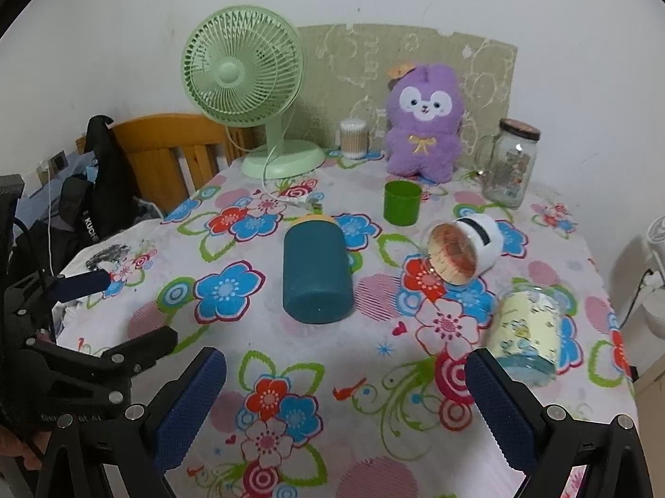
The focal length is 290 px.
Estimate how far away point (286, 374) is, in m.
0.236
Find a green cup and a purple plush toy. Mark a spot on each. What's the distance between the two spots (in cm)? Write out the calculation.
Green cup: at (394, 211), depth ≈ 37.9 cm
Purple plush toy: at (425, 102), depth ≈ 42.2 cm
Offset in the image plane ≈ 22.2 cm
Depth offset = 42.2 − 37.9 = 4.3 cm
Straight-line distance = √(offset in the image plane² + depth offset²) = √(22.2² + 4.3²) = 22.6 cm
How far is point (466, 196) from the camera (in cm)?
45.3
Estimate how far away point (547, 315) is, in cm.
19.1
